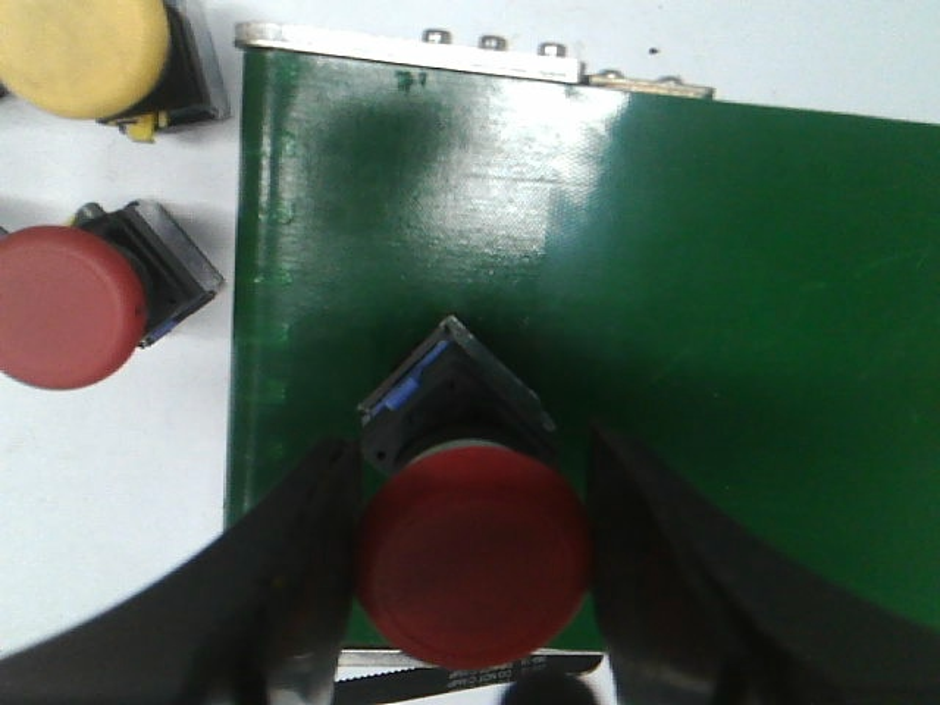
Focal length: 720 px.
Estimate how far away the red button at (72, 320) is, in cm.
16.3
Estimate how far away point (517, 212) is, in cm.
17.4
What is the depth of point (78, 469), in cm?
24.7
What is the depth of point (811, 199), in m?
0.181
